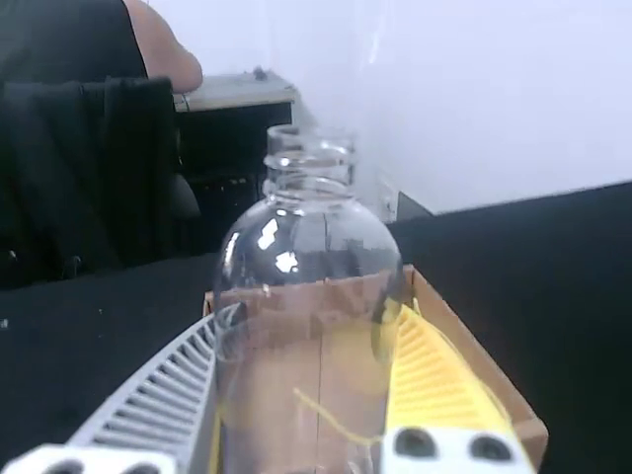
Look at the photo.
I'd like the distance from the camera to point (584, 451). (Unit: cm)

Point (584, 451) sits 29.7 centimetres from the camera.

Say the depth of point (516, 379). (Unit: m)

Along the camera's viewing axis, point (516, 379) is 0.373 metres out.

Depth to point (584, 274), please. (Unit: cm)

The camera is separated from point (584, 274) by 52.9 centimetres.

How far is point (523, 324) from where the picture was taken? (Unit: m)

From where the picture was taken, point (523, 324) is about 0.448 metres away.

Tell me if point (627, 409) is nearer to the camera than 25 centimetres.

no

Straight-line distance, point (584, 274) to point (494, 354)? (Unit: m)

Taking depth into account, point (584, 274) and point (494, 354) are 0.206 metres apart.

